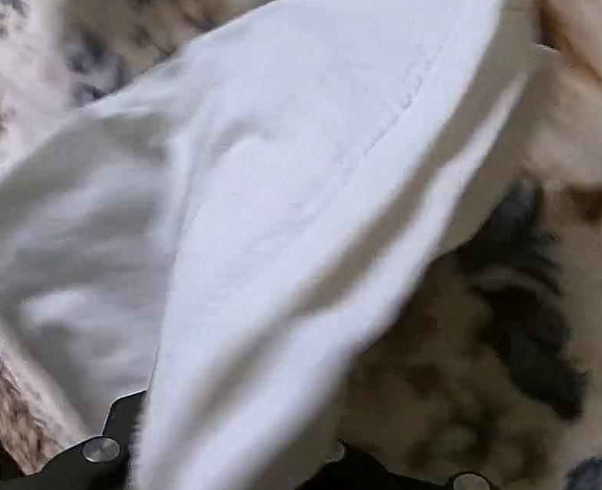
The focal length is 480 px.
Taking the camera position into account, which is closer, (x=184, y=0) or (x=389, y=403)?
(x=389, y=403)

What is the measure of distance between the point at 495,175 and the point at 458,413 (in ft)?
0.392

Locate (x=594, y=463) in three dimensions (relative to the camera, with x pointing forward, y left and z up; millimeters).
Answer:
(141, -115, -81)

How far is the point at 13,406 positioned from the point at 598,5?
677 mm

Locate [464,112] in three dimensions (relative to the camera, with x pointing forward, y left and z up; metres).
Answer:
(0.087, -0.033, 0.025)

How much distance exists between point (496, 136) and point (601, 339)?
102mm

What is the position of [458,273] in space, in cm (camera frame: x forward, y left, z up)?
(17.7, -6.1, -1.1)

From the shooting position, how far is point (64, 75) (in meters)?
0.369

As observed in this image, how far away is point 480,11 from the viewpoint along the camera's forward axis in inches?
3.46

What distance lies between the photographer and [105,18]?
325mm

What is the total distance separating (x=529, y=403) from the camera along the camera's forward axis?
15.9cm

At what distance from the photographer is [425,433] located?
0.187m

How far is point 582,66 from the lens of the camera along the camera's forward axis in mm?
140

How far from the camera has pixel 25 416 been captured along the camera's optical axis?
0.479 m

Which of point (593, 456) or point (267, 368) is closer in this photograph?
point (267, 368)

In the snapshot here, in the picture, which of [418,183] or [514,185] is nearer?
[418,183]

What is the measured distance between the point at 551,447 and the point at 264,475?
140 millimetres

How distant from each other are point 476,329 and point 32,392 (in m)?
0.472

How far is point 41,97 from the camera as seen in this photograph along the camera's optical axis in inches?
15.84

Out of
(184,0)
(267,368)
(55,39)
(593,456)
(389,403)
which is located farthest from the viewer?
(55,39)

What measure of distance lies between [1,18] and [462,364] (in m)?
0.648

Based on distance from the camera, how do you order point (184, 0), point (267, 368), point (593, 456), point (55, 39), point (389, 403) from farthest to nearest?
1. point (55, 39)
2. point (184, 0)
3. point (389, 403)
4. point (593, 456)
5. point (267, 368)

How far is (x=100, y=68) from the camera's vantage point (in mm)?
331
